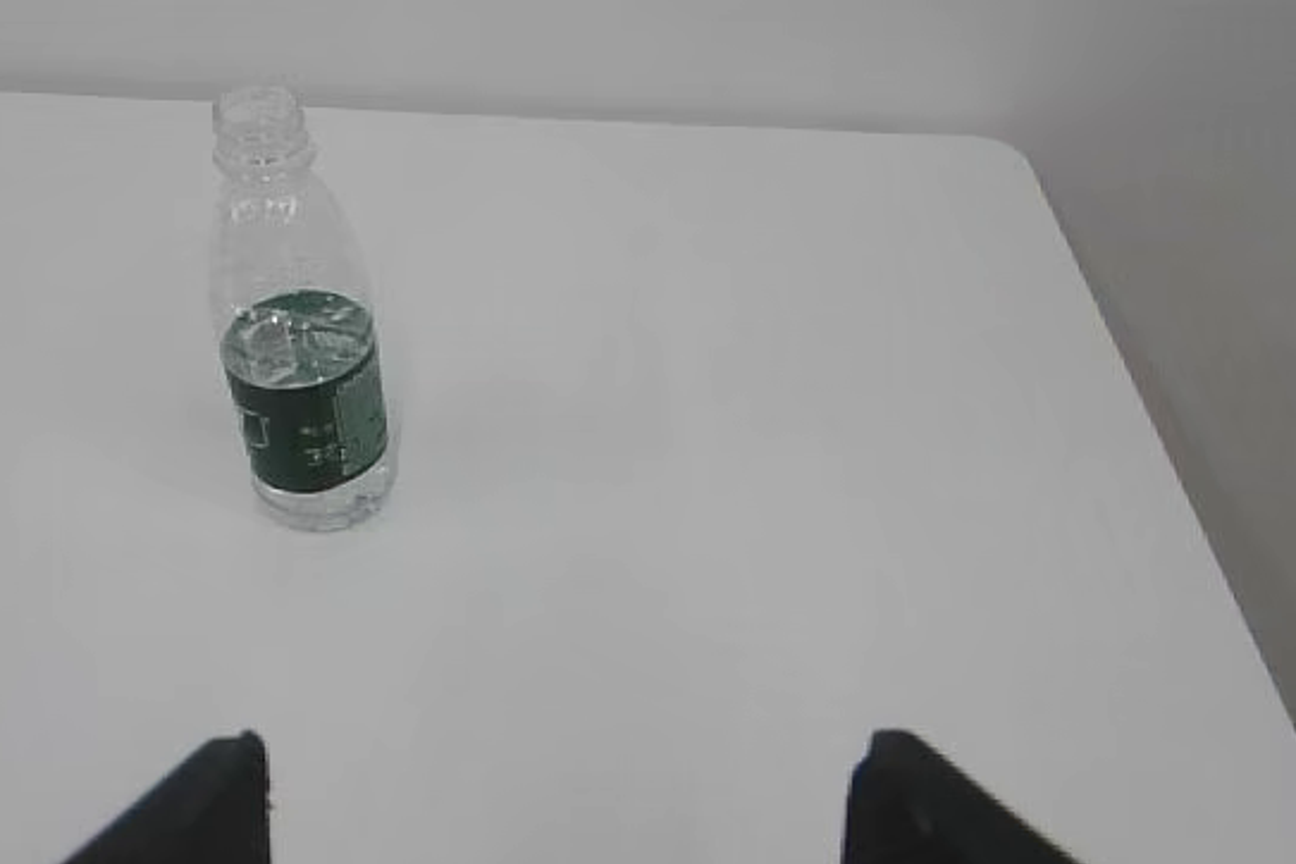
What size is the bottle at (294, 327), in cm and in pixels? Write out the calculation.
True span ≈ 16.5 cm
Endpoints: (255, 89), (328, 529)
Apparent span = √((328 − 255)² + (529 − 89)²) = 446 px
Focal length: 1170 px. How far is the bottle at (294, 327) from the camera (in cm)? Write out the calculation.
Depth = focal length × true span ÷ apparent span = 1170 × 16.5 ÷ 446 = 43.3 cm
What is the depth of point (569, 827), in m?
0.39
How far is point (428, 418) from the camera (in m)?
0.52
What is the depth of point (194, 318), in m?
0.56
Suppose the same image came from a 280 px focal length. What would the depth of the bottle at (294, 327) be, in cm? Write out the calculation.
Depth = focal length × true span ÷ apparent span = 280 × 16.5 ÷ 446 = 10.4 cm
